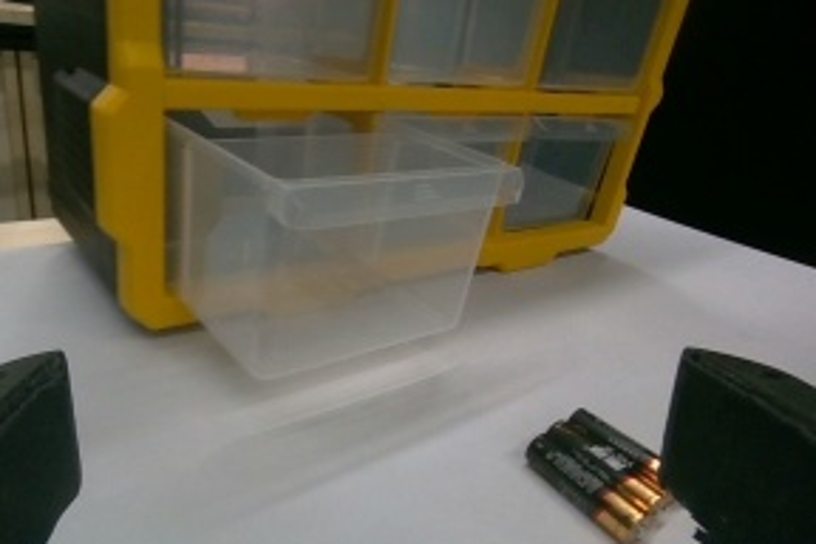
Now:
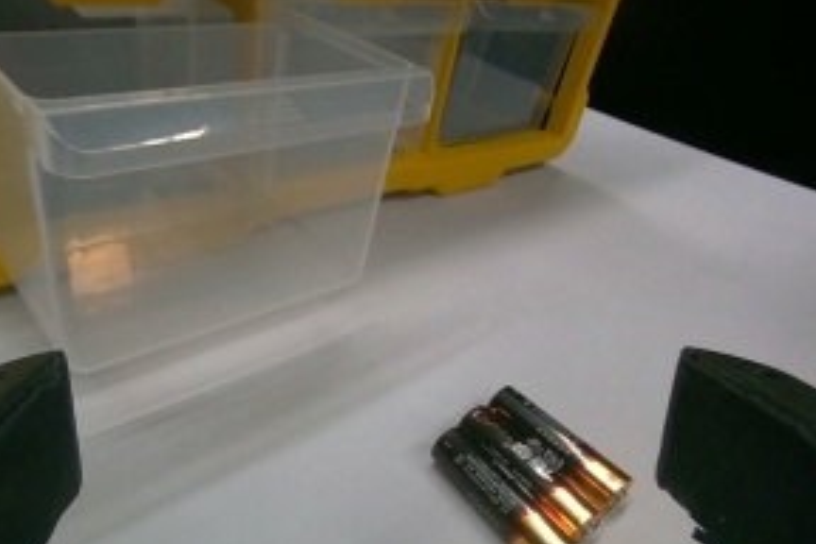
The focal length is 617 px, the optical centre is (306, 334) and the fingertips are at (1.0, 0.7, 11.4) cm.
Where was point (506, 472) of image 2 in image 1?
[588, 465]
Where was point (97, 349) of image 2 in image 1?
[273, 363]
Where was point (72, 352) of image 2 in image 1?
[256, 362]
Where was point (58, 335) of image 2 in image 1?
[248, 350]
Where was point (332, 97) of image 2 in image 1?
[454, 184]
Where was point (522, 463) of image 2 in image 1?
[600, 461]
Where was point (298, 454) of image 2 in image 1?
[418, 453]
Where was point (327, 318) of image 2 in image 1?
[425, 360]
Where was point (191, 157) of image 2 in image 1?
[366, 220]
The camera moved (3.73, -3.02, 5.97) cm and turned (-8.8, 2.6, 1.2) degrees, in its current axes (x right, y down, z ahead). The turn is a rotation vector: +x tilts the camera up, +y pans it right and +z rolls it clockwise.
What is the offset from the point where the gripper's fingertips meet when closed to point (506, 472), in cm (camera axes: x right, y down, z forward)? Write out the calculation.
Same point in image 1: (588, 465)
Lens distortion: small
Corrected for the turn = (588, 465) rotated by (8.8, -2.6, -1.2) degrees = (551, 361)
Parallax in y = 361 - 472 = -111 px
Pixels from centre = 361 - 334 = 27 px
Depth = (focal length * move down - pixels from centre * move ahead) / parallax = (617 * (-3.02) - 27 * 5.97) / (-111) = (-1863.34 - 161.19) / (-111) = -2024.53 / (-111) = 18.2 cm
Right of the camera = (x - centre x) * depth / focal length = (506 - 306) * 18.2 / 617 = 5.9 cm
Down from the camera = (y - centre y) * depth / focal length = (472 - 334) * 18.2 / 617 = 4.1 cm
From the fingertips = (right, down, depth) - fingertips = (5.9, 4.1, 18.2) - (1.0, 0.7, 11.4) = (4.9, 3.4, 6.8) cm
Would closing now pinch that exact spot? no
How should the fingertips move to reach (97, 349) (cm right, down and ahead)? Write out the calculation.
Same point in image 1: (273, 363)
Lens distortion: small
Corrected for the turn = (273, 363) rotated by (8.8, -2.6, -1.2) degrees = (244, 269)
Parallax in x = 244 - 97 = 147 px
Pixels from centre = 244 - 306 = -62 px
Depth = (focal length * move right - pixels from centre * move ahead) / parallax = (617 * 3.73 - (-62) * 5.97) / 147 = (2301.41 - (-370.14)) / 147 = 2671.55 / 147 = 18.2 cm
Right of the camera = (x - centre x) * depth / focal length = (97 - 306) * 18.2 / 617 = -6.2 cm
Down from the camera = (y - centre y) * depth / focal length = (349 - 334) * 18.2 / 617 = 0.4 cm
From the fingertips = (right, down, depth) - fingertips = (-6.2, 0.4, 18.2) - (1.0, 0.7, 11.4) = (-7.2, -0.3, 6.8) cm
Would closing now pinch that exact spot? no
